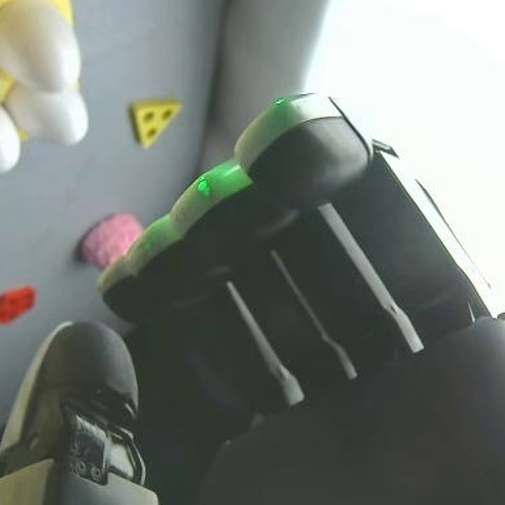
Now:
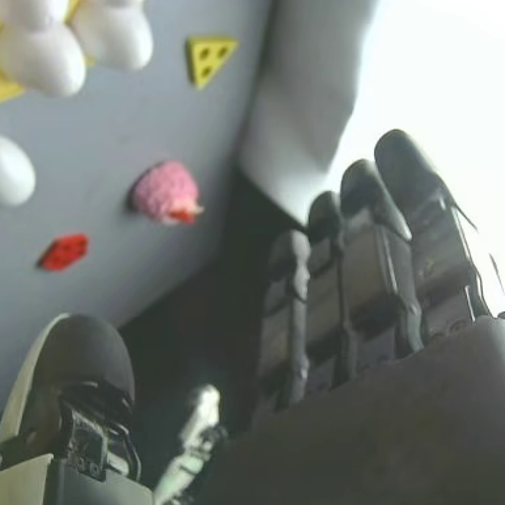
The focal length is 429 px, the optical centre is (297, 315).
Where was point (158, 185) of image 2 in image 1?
[107, 237]
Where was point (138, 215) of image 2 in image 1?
[87, 266]
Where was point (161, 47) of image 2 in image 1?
[102, 117]
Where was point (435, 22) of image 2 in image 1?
[362, 92]
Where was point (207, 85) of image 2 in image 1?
[153, 144]
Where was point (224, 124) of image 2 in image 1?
[174, 177]
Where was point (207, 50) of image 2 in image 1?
[151, 113]
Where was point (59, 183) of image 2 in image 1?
[3, 242]
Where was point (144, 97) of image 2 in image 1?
[89, 158]
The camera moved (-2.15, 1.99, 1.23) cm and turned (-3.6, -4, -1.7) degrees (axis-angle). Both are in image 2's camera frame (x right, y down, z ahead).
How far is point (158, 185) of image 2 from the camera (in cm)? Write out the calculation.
In image 1: (107, 237)
Lens distortion: small
Without the rotation = (107, 237) rotated by (3.6, 4, 1.7) degrees = (142, 206)
Parallax in y = 206 - 185 = 21 px
Pixels from centre = 206 - 315 = -109 px
Depth = (focal length × move down - pixels from centre × move ahead) / parallax = (429 × 1.99 - (-109) × 1.23) / 21 = (853.71 - (-134.07)) / 21 = 987.78 / 21 = 47.0 cm
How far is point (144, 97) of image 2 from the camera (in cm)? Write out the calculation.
In image 1: (89, 158)
Lens distortion: small
Without the rotation = (89, 158) rotated by (3.6, 4, 1.7) degrees = (125, 126)
Parallax in y = 126 - 97 = 29 px
Pixels from centre = 126 - 315 = -189 px
Depth = (focal length × move down - pixels from centre × move ahead) / parallax = (429 × 1.99 - (-189) × 1.23) / 29 = (853.71 - (-232.47)) / 29 = 1086.18 / 29 = 37.5 cm
